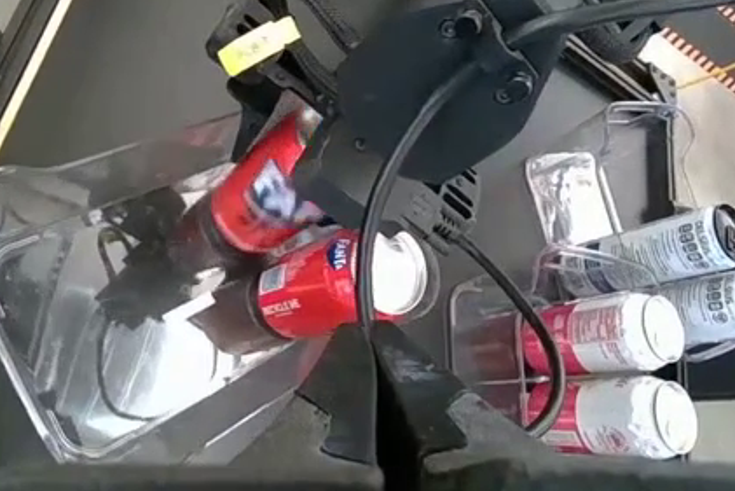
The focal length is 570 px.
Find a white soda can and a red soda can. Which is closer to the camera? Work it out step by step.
White soda can: at (692, 243), depth: about 48.5 cm
Red soda can: at (250, 215), depth: about 35.7 cm
Compare the depths: 35.7 < 48.5
Answer: red soda can
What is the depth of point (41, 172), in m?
0.365
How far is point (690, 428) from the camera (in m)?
0.440
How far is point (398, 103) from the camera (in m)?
0.201
